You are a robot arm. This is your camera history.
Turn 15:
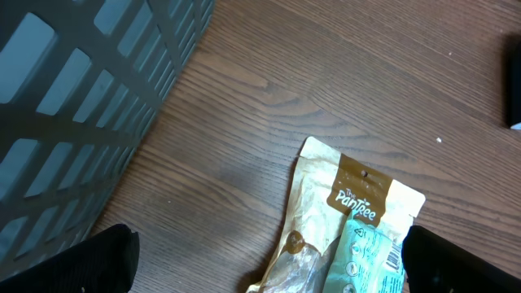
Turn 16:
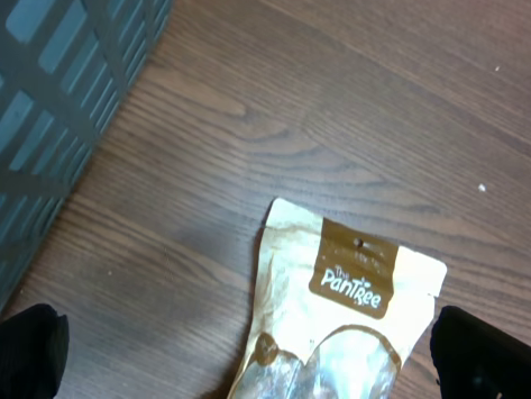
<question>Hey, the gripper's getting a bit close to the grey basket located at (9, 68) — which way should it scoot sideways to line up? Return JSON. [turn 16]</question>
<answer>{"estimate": "left"}</answer>
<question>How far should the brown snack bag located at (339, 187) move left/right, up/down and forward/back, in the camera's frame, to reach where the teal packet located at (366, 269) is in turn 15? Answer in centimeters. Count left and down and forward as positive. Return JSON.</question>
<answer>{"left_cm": -1.8, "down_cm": 7.4, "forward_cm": -3.1}</answer>
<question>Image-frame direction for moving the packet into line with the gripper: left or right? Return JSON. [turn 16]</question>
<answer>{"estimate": "left"}</answer>
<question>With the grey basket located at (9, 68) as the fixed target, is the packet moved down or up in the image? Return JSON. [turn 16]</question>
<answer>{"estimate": "up"}</answer>
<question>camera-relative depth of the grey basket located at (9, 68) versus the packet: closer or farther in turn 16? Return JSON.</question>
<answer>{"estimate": "closer"}</answer>
